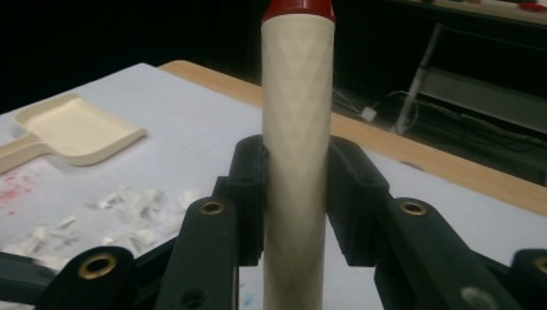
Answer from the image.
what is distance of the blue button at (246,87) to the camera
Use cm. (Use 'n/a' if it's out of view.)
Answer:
n/a
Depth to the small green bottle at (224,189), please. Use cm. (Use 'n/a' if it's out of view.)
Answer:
n/a
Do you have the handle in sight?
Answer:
yes
